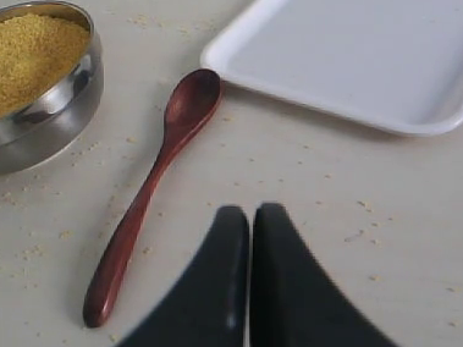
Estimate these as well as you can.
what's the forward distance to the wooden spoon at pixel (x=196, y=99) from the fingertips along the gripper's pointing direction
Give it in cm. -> Approximately 27.7 centimetres.
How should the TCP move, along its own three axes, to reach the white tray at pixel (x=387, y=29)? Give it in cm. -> 10.0 centimetres to the right, 4.1 centimetres down, 31.7 centimetres forward.
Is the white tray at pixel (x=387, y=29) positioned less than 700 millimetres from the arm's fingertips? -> Yes.
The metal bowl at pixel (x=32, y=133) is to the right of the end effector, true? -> No.
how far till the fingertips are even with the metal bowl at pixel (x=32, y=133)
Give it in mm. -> Approximately 225 millimetres.
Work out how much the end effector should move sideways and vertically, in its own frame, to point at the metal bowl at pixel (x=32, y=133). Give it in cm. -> 12.8 centimetres to the left, 7.9 centimetres down.
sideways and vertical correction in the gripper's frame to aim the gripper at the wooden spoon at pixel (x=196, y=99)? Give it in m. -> 0.036 metres to the left, 0.078 metres down.
